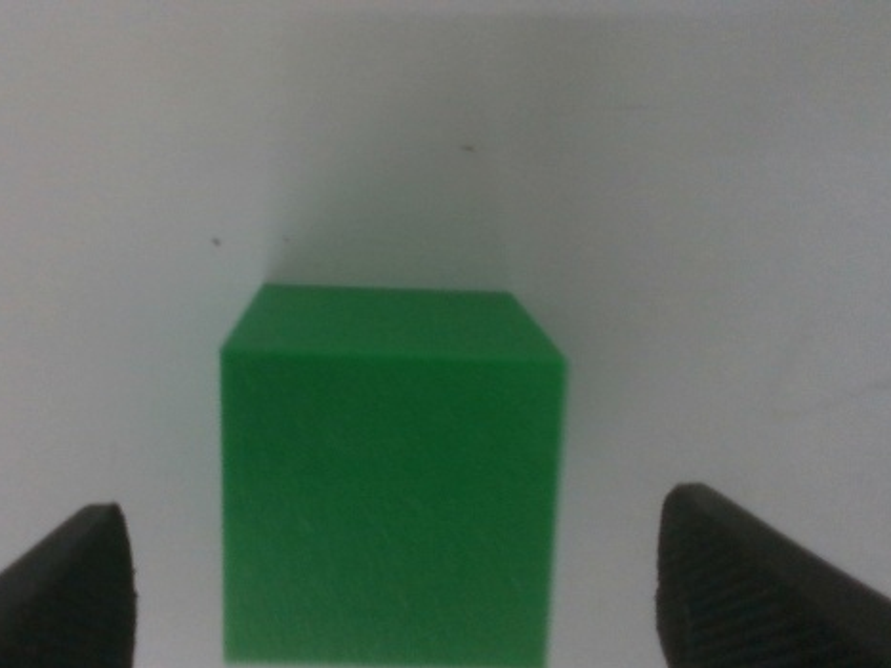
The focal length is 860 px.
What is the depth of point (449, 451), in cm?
12.5
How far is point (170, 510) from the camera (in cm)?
18.0
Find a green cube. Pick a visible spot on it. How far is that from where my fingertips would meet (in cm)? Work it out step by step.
Where the fingertips would meet: at (410, 555), depth ≈ 11.9 cm
Green cube: at (393, 388), depth ≈ 12.2 cm
Ahead = object depth - fingertip depth = 12.2 - 11.9 = 0.3 cm
Right of the fingertips ≈ -0.2 cm
Down from the fingertips ≈ -2.3 cm
Total distance = sqrt(ahead^2 + right^2 + down^2) = sqrt(0.3^2 + (-0.2)^2 + (-2.3)^2) = 2.3 cm
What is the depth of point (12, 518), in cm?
17.9
